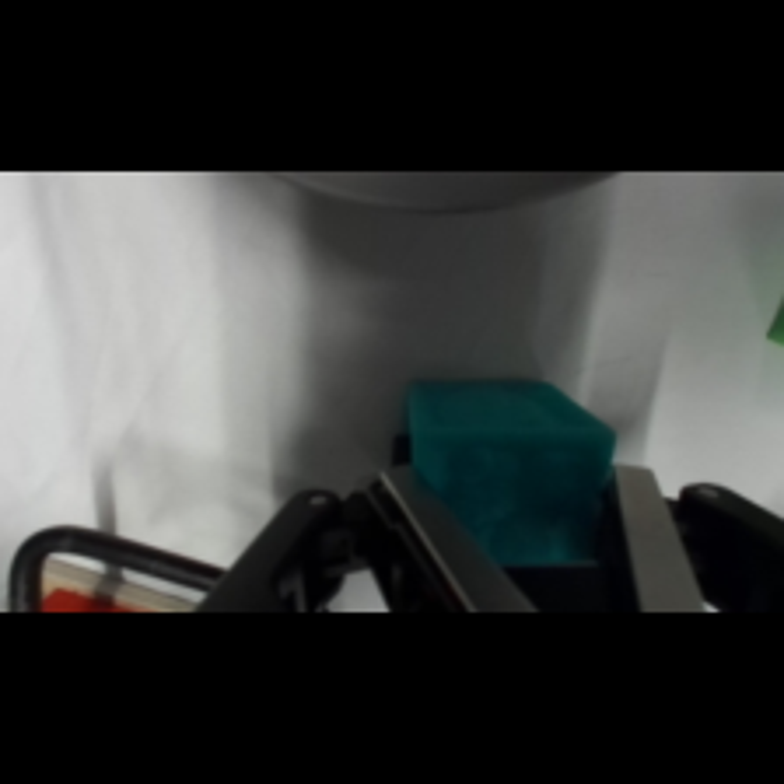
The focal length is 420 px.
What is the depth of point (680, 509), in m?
0.108
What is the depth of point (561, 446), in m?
0.110
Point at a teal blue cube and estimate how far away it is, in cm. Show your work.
Pixel: (526, 470)
Opposite edges: (418, 474), (610, 474)
Apparent span = 610 − 418 = 192 px
Real span ≈ 5.1 cm
Depth = focal length × real span / apparent span = 420 × 5.1 / 192 = 11.2 cm
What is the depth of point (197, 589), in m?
0.132
